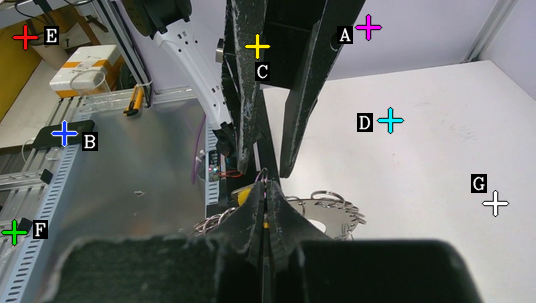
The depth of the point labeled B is twenty-eight inches.
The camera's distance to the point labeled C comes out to six inches.
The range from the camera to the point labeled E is eighty-seven inches.
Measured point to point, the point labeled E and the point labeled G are one hundred twenty-three inches apart.
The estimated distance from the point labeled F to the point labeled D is thirty-four inches.
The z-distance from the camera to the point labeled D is twenty-seven inches.
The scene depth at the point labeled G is twenty-one inches.
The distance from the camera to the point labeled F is twenty-two inches.
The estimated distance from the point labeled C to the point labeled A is twenty-eight inches.
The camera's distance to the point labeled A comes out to twenty-nine inches.
